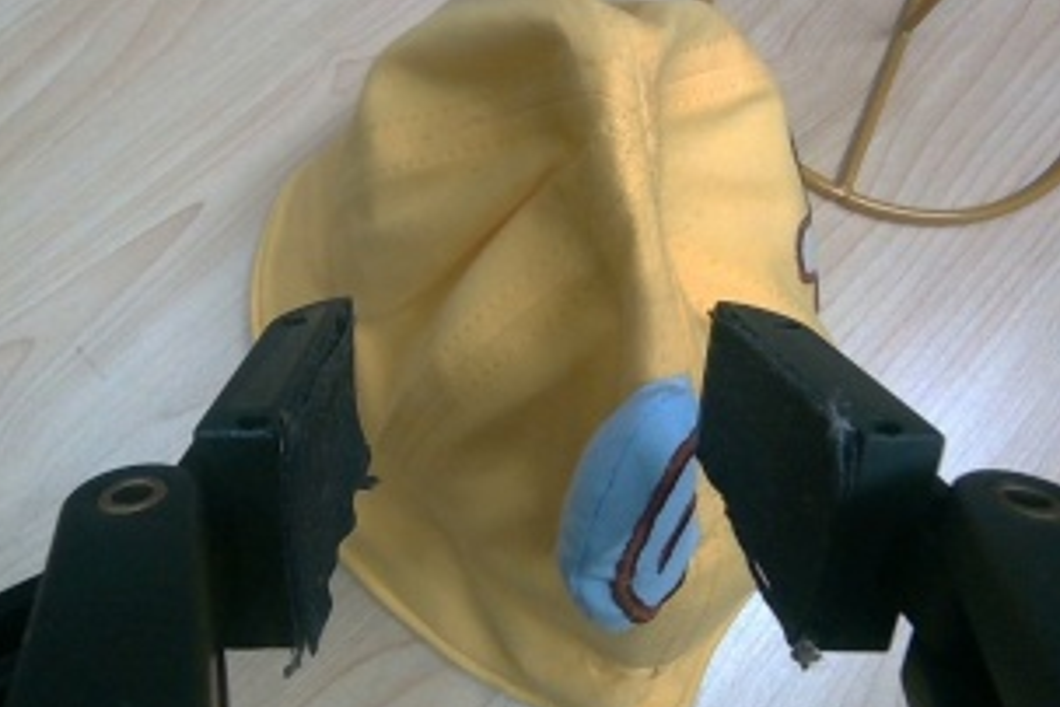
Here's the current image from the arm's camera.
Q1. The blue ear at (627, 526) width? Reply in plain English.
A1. I'd say 2.1 centimetres.

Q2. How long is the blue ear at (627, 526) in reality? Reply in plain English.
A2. It's 4.0 centimetres long.

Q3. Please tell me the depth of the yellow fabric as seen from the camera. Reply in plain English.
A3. Its depth is about 15.7 centimetres.

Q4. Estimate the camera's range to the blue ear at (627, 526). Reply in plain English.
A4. Roughly 12.0 centimetres.

